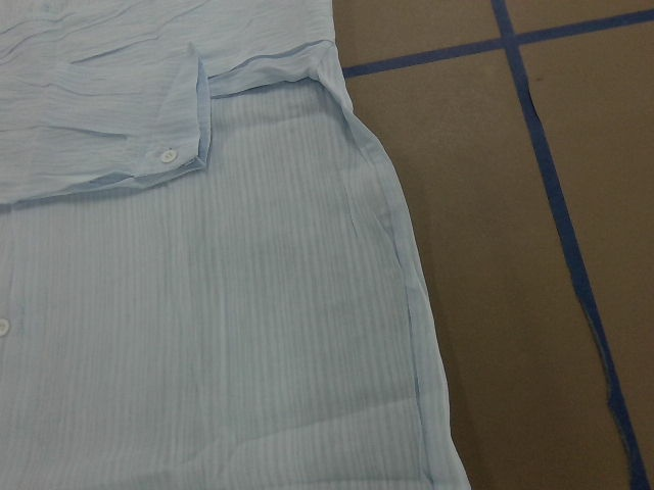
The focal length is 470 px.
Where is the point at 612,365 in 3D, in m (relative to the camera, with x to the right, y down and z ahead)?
(0.160, 0.069, 0.265)

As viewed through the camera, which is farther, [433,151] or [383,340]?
[433,151]

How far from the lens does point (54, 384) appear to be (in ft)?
1.016

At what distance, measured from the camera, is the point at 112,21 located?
1.371ft

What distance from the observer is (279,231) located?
0.324m

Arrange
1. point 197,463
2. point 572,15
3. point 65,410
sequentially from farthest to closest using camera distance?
point 572,15
point 65,410
point 197,463

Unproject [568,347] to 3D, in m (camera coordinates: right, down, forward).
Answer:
(0.139, 0.060, 0.272)

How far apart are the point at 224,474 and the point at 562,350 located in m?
0.209

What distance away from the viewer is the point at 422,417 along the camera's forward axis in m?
0.268

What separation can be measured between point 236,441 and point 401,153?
21.5cm

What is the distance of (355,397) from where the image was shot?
0.918 feet

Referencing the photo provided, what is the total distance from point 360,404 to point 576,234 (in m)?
0.170

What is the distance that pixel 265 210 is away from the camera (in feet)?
1.084

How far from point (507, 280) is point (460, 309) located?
0.034 m

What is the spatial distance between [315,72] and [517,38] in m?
0.152

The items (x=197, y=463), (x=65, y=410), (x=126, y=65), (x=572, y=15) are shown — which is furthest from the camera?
(x=126, y=65)

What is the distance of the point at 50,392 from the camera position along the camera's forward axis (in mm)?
308

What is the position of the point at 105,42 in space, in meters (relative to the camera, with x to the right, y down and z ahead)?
(-0.194, -0.175, 0.411)

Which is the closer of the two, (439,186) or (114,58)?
(439,186)

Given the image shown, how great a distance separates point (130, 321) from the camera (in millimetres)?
317

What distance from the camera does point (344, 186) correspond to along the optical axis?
1.068ft

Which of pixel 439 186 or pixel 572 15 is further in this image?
pixel 572 15

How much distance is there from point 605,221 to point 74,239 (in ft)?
1.187
